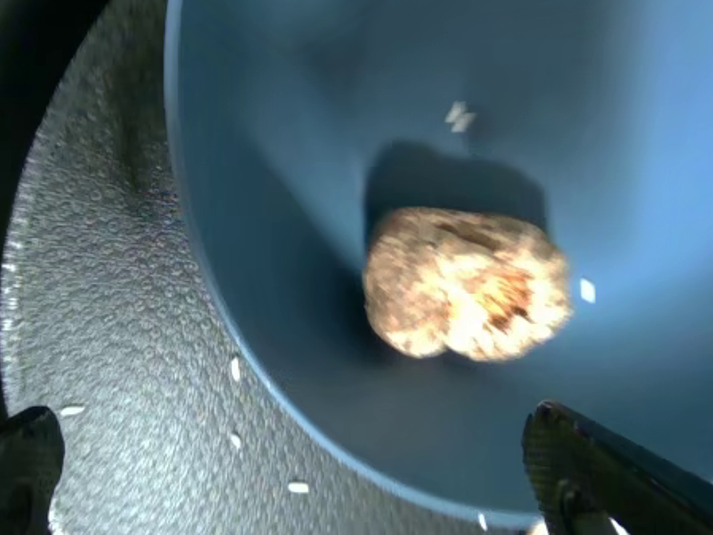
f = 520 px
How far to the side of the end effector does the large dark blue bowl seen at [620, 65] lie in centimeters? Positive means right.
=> 9.2
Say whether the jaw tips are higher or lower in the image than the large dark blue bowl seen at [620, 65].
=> lower
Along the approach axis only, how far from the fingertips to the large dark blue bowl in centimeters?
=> 8.2
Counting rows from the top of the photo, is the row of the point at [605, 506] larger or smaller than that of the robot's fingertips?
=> larger
